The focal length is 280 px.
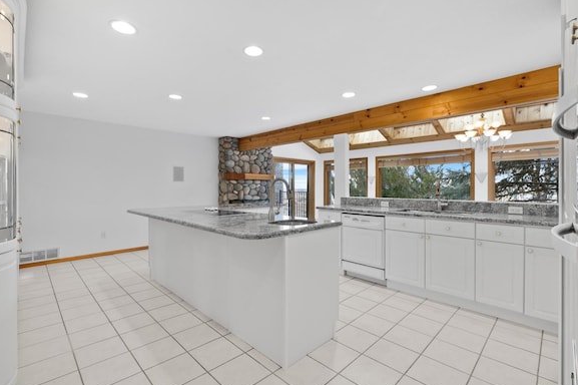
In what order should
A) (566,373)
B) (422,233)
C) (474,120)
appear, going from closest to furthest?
1. (566,373)
2. (422,233)
3. (474,120)

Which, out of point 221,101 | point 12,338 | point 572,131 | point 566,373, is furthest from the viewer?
point 221,101

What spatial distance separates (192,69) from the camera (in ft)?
8.97

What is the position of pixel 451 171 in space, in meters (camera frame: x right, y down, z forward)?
(3.77, -0.49, 6.65)

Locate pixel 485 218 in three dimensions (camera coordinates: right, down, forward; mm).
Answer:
(1873, 241, 2748)

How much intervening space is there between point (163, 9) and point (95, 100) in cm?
261

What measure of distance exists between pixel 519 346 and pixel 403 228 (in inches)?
54.0

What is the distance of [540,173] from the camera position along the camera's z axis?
5739mm

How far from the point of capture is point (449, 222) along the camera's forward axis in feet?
9.59

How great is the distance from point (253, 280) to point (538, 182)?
6.44m

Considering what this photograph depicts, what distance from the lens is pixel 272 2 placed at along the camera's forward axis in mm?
1744

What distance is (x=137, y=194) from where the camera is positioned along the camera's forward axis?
213 inches

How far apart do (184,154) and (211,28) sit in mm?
4412

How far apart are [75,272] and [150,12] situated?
3949 millimetres

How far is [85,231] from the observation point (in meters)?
4.82

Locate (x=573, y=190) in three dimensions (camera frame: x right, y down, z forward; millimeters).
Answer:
(959, -6, 978)

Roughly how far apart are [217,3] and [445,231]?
286 centimetres

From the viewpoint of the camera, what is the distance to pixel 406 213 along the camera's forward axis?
325cm

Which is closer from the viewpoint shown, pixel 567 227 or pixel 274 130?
pixel 567 227

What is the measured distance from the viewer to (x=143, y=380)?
1.79 m

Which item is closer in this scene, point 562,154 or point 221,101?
point 562,154

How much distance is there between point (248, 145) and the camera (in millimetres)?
6360

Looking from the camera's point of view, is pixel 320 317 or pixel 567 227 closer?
pixel 567 227
